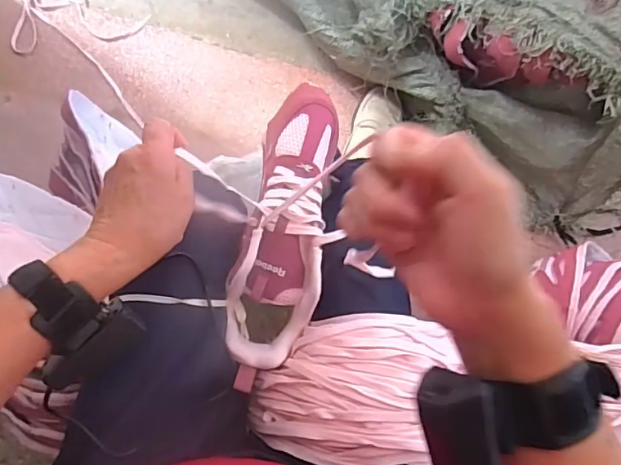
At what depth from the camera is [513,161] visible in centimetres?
91.1

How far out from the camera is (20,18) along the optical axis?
944 mm

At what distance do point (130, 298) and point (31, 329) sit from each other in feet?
0.466

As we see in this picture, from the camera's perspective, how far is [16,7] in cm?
94.7

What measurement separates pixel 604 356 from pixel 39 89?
1.042 metres

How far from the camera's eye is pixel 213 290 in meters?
0.458

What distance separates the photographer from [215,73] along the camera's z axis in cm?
97.7

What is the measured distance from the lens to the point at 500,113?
888 millimetres

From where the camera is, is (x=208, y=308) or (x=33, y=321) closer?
(x=33, y=321)

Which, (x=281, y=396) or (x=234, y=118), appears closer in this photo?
(x=281, y=396)

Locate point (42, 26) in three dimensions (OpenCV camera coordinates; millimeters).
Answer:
(-502, -387, 947)

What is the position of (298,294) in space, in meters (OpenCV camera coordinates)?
(-0.011, 0.057, 0.473)

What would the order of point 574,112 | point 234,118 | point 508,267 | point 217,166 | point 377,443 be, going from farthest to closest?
1. point 234,118
2. point 574,112
3. point 217,166
4. point 377,443
5. point 508,267

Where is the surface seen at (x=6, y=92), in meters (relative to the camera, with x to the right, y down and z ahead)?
(-0.553, -0.255, 0.916)

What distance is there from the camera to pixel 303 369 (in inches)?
17.87

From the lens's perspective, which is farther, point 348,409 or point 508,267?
point 348,409

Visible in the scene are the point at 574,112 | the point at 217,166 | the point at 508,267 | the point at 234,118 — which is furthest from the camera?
the point at 234,118

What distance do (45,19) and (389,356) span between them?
35.82 inches

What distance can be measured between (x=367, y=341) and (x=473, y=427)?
0.670 feet

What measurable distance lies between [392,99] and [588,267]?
1.416 feet

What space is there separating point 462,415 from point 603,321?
68.9cm

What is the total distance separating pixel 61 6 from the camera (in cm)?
96.3

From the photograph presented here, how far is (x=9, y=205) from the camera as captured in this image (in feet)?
1.926
